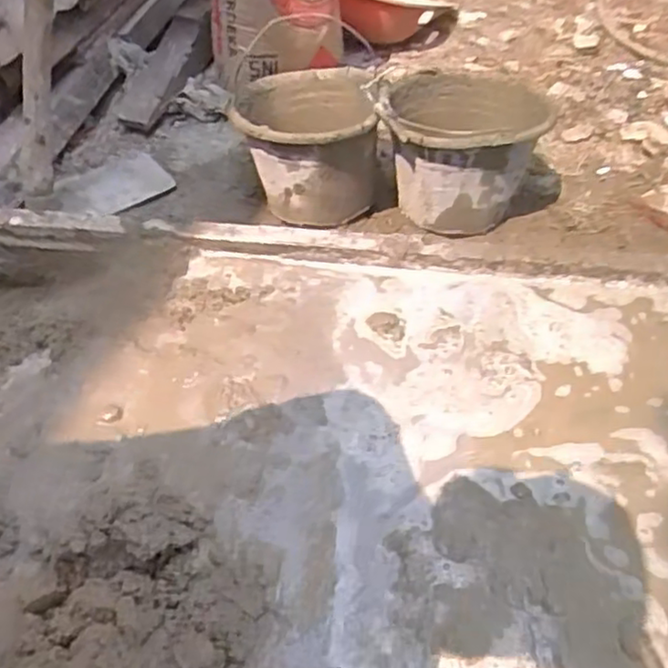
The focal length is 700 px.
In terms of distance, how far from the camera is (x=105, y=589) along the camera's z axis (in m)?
0.669

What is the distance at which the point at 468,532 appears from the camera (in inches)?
29.15

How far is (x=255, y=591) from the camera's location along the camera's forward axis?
0.701m

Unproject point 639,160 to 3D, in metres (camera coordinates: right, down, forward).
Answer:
(0.667, -0.380, 1.526)

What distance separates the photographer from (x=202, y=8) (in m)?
1.633

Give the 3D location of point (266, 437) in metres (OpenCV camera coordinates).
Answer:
(-0.081, 0.123, 0.831)

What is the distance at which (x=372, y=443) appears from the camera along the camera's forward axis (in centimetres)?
83.4

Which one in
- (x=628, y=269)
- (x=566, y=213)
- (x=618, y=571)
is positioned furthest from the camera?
(x=566, y=213)

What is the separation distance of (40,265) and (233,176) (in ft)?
1.438

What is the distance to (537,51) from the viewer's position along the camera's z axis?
76.75 inches

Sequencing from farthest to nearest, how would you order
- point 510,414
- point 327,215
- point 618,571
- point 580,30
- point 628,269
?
point 580,30
point 327,215
point 628,269
point 510,414
point 618,571

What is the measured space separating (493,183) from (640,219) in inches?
13.95

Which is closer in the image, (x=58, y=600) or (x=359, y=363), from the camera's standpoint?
(x=58, y=600)

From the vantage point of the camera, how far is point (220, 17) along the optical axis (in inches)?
58.29

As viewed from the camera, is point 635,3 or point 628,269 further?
point 635,3

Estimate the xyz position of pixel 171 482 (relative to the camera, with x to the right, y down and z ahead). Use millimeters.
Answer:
(-181, 165, 775)

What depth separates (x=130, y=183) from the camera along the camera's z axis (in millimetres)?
1368

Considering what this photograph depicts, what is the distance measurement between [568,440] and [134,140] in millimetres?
1115

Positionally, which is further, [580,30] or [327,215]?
[580,30]

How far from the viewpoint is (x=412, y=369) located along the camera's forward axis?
907mm

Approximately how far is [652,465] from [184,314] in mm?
632

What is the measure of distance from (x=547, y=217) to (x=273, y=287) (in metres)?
0.628

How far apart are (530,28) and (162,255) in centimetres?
146.7
